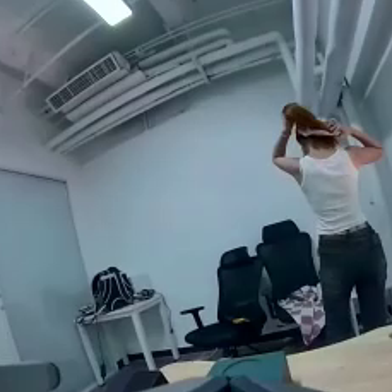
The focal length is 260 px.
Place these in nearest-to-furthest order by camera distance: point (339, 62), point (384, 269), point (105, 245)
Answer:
point (384, 269)
point (339, 62)
point (105, 245)

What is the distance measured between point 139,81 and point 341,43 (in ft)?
6.143

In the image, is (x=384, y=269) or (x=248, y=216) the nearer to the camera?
(x=384, y=269)

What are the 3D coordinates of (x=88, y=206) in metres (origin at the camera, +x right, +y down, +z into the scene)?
(-1.338, 0.098, 3.169)

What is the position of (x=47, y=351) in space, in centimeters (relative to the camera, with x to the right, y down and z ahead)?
(-147.5, 139.8, 203.8)

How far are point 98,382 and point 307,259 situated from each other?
2554 mm

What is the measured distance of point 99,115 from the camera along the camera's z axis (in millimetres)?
2741

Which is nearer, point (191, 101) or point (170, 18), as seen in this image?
point (170, 18)

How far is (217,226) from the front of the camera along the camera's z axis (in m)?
2.568

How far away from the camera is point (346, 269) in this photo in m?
1.083

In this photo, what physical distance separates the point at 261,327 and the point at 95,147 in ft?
9.468

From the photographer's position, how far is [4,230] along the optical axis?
2.216m

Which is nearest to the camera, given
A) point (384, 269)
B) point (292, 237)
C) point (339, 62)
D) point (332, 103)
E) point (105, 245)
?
point (384, 269)

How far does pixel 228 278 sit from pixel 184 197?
98.0cm

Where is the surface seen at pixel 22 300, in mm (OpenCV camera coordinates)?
(-1645, 892, 2092)

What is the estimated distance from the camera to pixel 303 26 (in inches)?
46.61

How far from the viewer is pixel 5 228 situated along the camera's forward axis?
7.349 feet

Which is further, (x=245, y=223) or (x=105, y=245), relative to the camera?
(x=105, y=245)

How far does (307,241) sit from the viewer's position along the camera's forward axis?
7.172 feet

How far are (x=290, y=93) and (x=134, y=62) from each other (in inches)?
63.23

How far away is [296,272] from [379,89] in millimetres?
1623

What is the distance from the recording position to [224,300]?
2157 mm

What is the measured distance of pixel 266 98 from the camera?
8.587 ft
